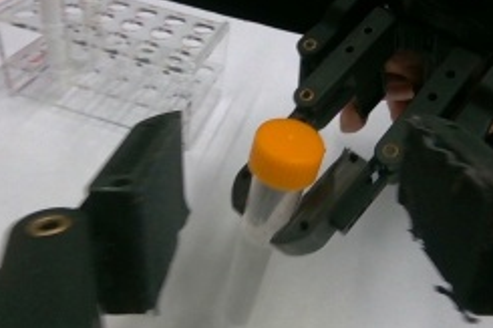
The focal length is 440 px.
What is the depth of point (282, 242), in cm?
13.9
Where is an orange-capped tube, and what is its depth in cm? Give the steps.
Position in the image: (284, 155)
Opposite edges: (250, 173), (306, 187)
Apparent size = sqrt((306 - 250)**2 + (187 - 173)**2) = 58 px
Real size ~ 1.7 cm
Distance from the camera = focal length * real size / apparent size = 440 * 1.7 / 58 = 12.9 cm
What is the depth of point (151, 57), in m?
0.302
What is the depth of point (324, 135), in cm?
37.1
